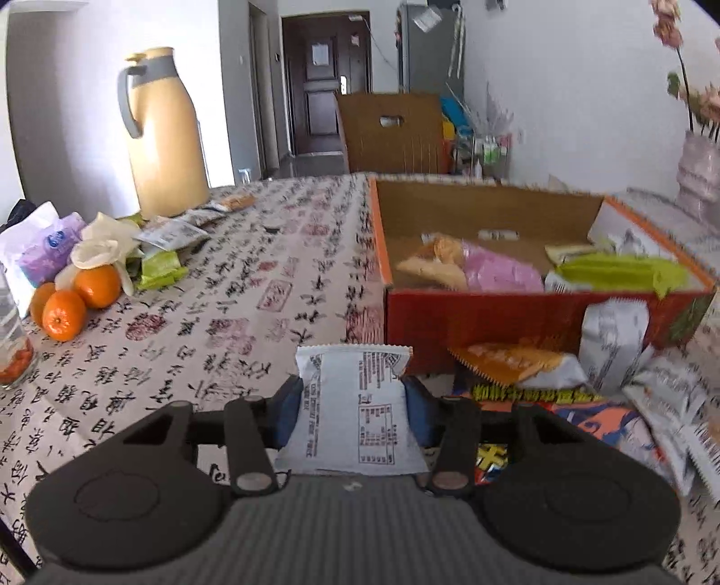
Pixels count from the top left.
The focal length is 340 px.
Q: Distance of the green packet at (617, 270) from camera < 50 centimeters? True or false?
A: True
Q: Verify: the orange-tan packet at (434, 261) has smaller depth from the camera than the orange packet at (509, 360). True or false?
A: False
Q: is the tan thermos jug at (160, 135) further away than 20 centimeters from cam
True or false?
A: True
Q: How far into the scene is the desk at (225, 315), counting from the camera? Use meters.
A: 0.281 meters or so.
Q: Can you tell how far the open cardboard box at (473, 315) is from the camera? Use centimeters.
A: The camera is 18.5 centimeters from the open cardboard box at (473, 315).
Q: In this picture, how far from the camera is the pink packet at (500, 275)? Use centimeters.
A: Roughly 23.3 centimeters.
